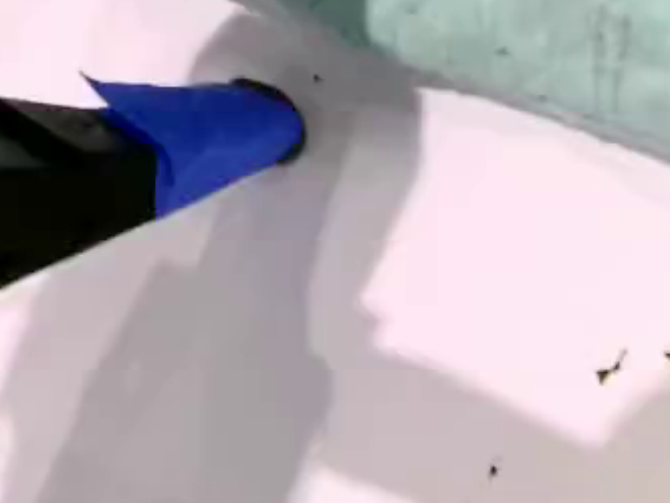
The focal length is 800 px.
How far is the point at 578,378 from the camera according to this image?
0.08 meters

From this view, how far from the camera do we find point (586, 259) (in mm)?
83

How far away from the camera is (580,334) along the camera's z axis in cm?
8.2

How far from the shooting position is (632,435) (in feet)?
0.26

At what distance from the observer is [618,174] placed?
81mm
